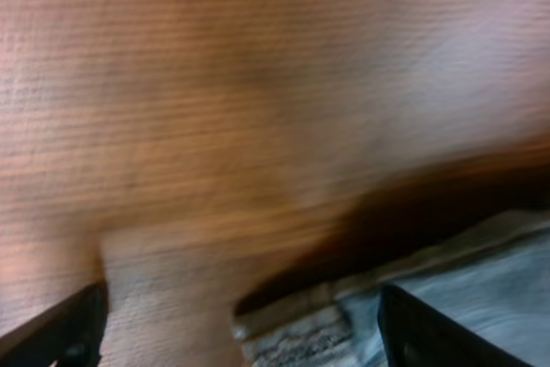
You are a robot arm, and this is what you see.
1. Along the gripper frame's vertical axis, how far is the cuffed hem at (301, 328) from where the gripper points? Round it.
2 cm down
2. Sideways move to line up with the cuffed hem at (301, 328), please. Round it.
2 cm right
